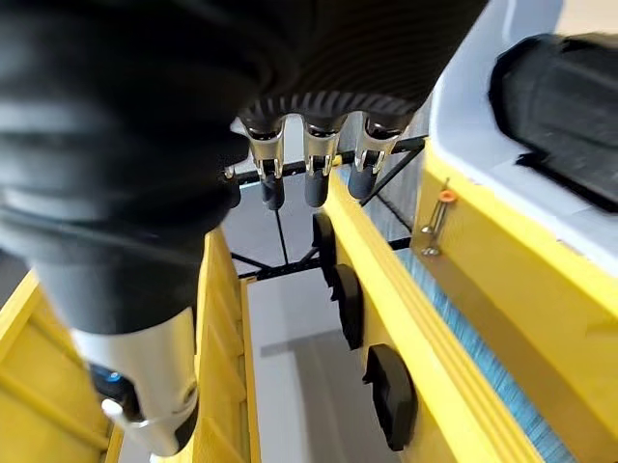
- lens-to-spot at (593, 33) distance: 21 cm
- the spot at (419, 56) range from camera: 7 cm
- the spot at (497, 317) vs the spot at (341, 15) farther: The spot at (497, 317)
